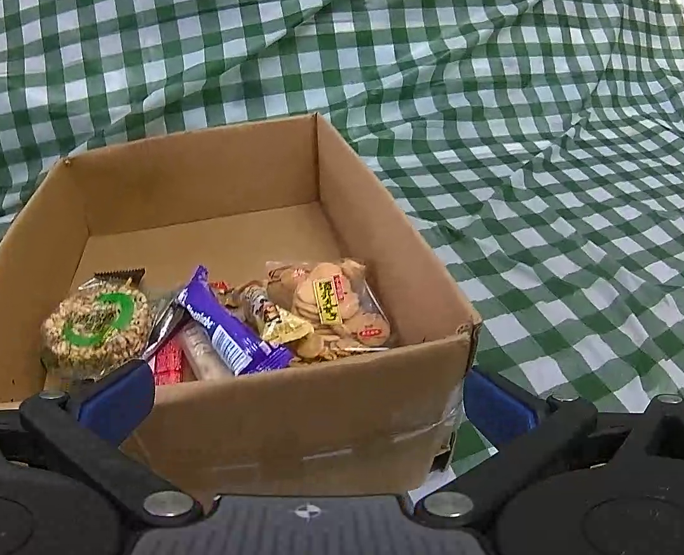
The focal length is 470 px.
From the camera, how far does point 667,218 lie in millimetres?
518

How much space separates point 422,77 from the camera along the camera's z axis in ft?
2.251

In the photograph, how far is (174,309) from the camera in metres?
0.331

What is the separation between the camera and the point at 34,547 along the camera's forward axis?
0.136 feet

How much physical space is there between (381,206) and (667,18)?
3.397ft

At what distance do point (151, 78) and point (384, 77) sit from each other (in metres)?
0.346

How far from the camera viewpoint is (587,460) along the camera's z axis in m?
0.078

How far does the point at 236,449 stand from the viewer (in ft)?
0.664

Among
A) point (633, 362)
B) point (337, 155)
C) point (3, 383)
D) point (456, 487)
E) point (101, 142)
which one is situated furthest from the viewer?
point (101, 142)

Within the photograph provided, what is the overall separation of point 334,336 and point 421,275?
0.276 feet

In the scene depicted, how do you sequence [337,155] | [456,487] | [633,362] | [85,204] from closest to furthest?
[456,487] < [633,362] < [337,155] < [85,204]

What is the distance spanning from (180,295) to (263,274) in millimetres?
117

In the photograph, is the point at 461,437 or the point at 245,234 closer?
the point at 461,437

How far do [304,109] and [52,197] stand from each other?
0.405 metres

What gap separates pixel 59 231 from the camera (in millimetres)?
393

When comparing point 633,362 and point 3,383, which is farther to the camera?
point 633,362

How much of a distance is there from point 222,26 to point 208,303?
50.1 cm

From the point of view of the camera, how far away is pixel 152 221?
1.593 ft

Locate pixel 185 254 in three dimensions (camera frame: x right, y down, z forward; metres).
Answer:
(-0.153, -0.022, 0.451)

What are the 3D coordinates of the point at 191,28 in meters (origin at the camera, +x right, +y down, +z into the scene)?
(-0.215, -0.360, 0.596)

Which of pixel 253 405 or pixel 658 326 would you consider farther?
pixel 658 326

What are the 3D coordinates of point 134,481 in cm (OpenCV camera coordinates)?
(-3.0, 3.1, 6.1)

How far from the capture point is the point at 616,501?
54 mm
